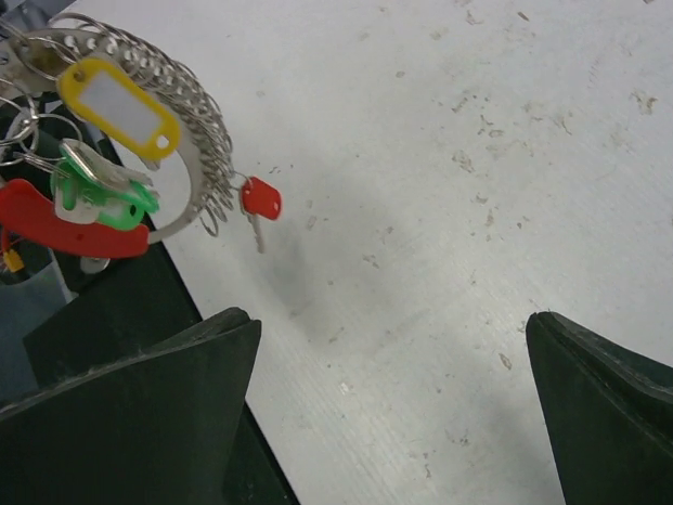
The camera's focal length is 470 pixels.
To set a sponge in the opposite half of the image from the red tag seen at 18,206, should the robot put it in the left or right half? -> Right
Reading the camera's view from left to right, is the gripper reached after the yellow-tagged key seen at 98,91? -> Yes
